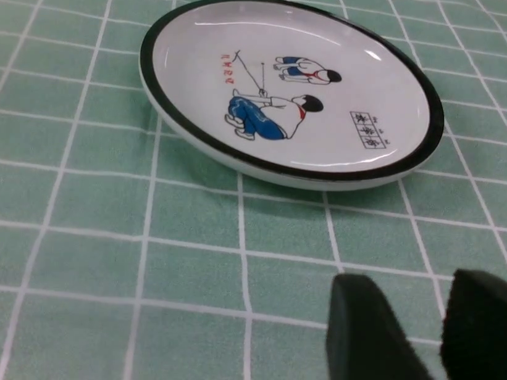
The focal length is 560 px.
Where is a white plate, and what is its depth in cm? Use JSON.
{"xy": [294, 97], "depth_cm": 36.9}
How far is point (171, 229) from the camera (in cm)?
27.9
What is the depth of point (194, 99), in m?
0.345
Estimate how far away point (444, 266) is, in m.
0.292
